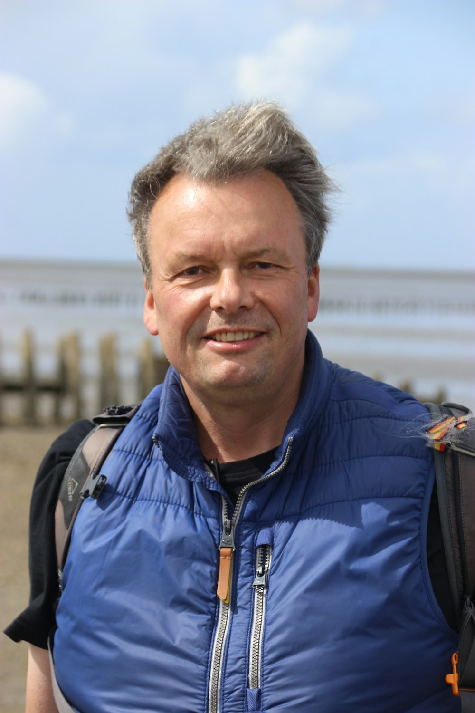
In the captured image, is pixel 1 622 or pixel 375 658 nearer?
pixel 375 658

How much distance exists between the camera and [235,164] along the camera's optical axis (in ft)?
7.88

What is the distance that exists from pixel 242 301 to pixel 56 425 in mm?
9232

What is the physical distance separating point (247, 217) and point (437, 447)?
927 mm

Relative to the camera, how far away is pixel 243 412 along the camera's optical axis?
2545 millimetres

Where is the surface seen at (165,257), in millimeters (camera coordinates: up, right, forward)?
(331, -242, 2508)

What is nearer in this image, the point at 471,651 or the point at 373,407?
the point at 471,651

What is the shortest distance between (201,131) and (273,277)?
1.87 ft

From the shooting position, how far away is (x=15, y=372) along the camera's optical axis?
11586mm

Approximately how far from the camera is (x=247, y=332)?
2393mm

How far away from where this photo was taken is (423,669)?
2.17 m

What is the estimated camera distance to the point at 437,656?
2.17 meters

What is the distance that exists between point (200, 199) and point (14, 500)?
6052 millimetres

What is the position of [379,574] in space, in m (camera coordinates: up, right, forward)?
(-0.63, 0.41, 2.18)

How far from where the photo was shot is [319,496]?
2344 mm

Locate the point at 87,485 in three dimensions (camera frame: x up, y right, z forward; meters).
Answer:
(-0.43, -0.50, 2.50)

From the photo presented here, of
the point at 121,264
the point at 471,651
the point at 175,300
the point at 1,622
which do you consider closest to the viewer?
the point at 471,651

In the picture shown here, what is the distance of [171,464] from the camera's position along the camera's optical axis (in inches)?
97.8

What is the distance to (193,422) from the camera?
265 centimetres

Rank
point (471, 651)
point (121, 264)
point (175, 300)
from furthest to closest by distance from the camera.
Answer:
point (121, 264) → point (175, 300) → point (471, 651)

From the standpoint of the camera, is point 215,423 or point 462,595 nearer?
point 462,595

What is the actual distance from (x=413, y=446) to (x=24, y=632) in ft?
4.87

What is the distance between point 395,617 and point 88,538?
998 millimetres
